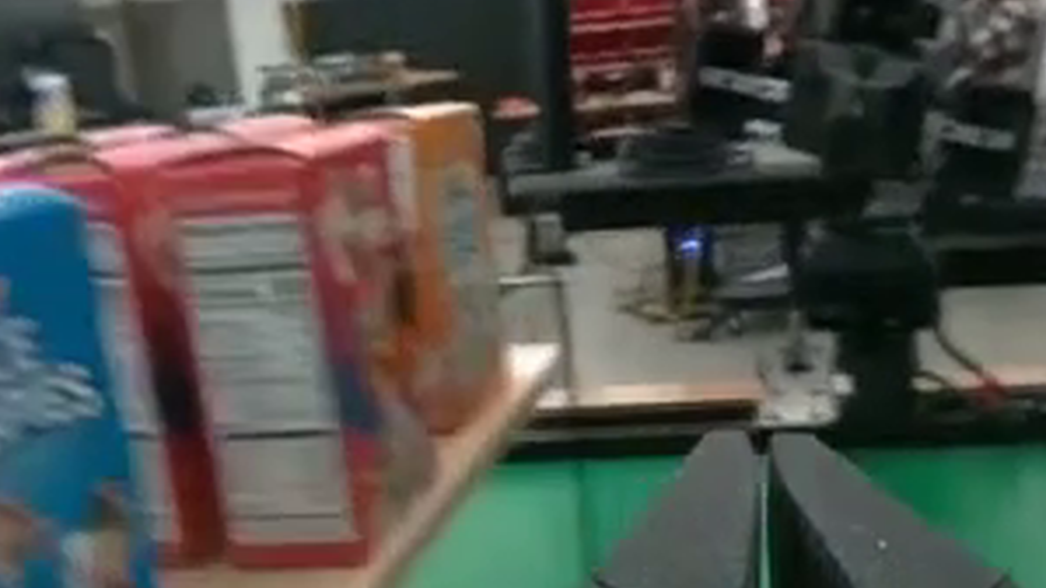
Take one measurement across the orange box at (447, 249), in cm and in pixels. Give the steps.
Actual size: about 12.2 cm
Endpoints: (428, 107), (470, 416)
Apparent size = sqrt((470 - 428)^2 + (416 - 107)^2) = 312 px
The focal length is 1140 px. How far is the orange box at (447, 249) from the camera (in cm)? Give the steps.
Distance from the camera = focal length * actual size / apparent size = 1140 * 12.2 / 312 = 44.6 cm
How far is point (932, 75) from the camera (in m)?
0.618
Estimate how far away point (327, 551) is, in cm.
32.6
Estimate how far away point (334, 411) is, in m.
0.317
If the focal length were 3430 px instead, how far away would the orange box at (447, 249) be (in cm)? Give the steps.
Distance from the camera = focal length * actual size / apparent size = 3430 * 12.2 / 312 = 134.1 cm
